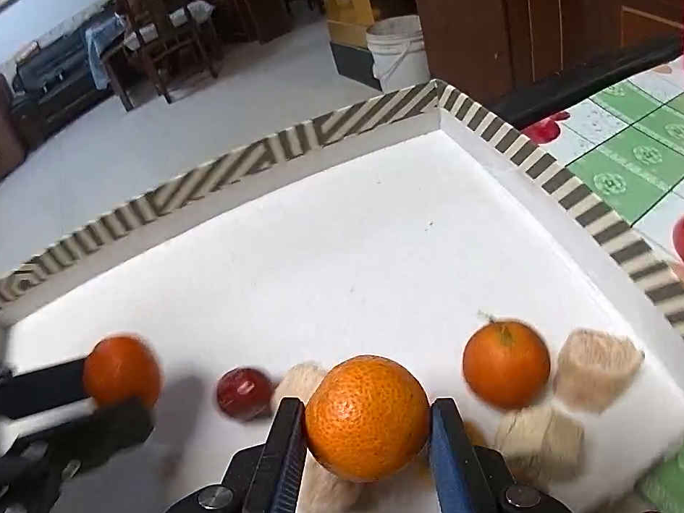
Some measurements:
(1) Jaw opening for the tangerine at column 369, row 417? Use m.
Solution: 0.033 metres.
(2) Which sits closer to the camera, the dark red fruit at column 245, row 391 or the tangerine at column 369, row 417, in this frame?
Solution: The tangerine.
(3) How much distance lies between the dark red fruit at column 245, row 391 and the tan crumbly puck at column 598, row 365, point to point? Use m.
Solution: 0.129 metres.
